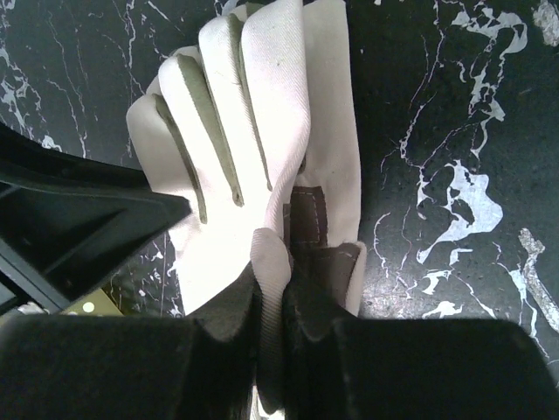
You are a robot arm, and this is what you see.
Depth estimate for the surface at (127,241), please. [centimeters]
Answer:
I'd estimate 18.7 centimeters.
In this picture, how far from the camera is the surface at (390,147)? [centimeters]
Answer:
Looks like 17.8 centimeters.
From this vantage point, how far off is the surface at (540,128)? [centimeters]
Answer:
Close to 15.0 centimeters.
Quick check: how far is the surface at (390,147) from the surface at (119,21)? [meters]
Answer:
About 0.189 meters apart.
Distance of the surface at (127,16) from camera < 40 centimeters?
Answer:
yes
